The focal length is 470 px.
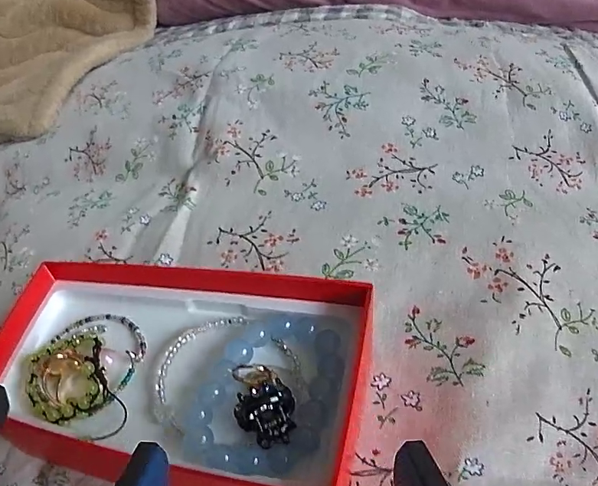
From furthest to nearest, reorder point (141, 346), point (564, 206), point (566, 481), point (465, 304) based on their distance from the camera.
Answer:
1. point (564, 206)
2. point (465, 304)
3. point (141, 346)
4. point (566, 481)

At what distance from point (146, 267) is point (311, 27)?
0.34 metres

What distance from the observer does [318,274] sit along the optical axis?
0.882 ft

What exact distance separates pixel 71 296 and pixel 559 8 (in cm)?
58.0

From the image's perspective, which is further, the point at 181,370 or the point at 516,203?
the point at 516,203

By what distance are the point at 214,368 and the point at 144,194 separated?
0.669 ft

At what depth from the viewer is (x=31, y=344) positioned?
0.704 ft

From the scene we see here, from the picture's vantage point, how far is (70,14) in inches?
21.33

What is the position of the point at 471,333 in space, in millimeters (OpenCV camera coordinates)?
(88, 43, 225)

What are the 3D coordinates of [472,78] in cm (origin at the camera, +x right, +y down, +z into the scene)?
(13.8, -13.8, 34.9)

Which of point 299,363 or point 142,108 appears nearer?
point 299,363

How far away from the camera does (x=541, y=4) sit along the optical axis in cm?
45.8

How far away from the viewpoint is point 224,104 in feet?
1.24

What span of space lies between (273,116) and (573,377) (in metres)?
0.28

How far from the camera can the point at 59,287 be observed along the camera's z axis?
23.9 cm

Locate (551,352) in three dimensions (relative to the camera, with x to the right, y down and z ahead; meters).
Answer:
(0.128, 0.050, 0.208)

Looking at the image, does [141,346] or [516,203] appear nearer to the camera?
[141,346]

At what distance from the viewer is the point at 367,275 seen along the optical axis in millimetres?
263

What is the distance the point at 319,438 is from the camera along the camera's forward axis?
163 mm

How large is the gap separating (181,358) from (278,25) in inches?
15.58

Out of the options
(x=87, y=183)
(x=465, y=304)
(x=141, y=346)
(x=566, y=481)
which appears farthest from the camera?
(x=87, y=183)

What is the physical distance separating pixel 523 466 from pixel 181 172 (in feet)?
1.03

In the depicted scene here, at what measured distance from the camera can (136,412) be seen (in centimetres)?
18.6
